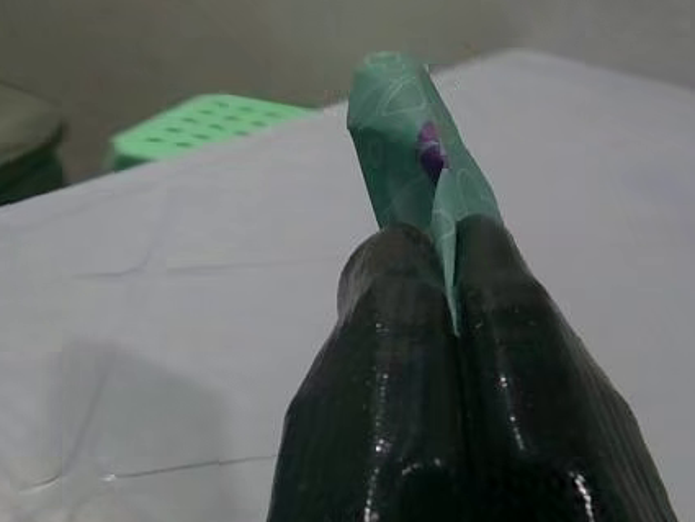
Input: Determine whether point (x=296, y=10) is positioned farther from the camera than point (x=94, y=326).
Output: Yes.
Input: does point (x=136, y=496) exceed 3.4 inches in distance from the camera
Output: Yes.
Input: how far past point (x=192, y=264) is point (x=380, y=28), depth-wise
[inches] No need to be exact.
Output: 23 inches.
